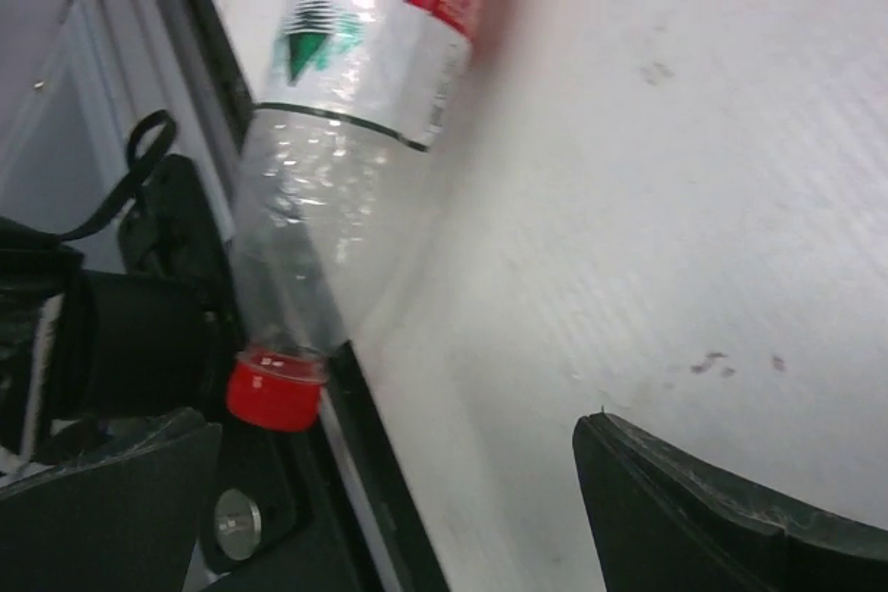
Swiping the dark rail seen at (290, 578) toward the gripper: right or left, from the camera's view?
Right.
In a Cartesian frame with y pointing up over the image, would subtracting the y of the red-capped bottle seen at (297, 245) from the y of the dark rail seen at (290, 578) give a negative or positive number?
Negative.
